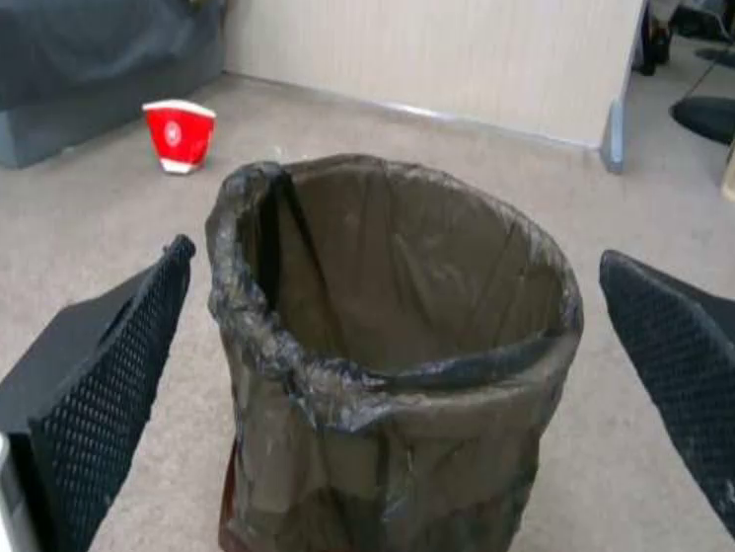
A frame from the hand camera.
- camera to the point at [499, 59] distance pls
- 1.355 m
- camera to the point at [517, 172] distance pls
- 1.210 m
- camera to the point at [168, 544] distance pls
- 0.425 m
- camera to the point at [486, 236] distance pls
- 0.407 m
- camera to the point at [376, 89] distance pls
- 1.476 m
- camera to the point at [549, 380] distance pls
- 0.246 m
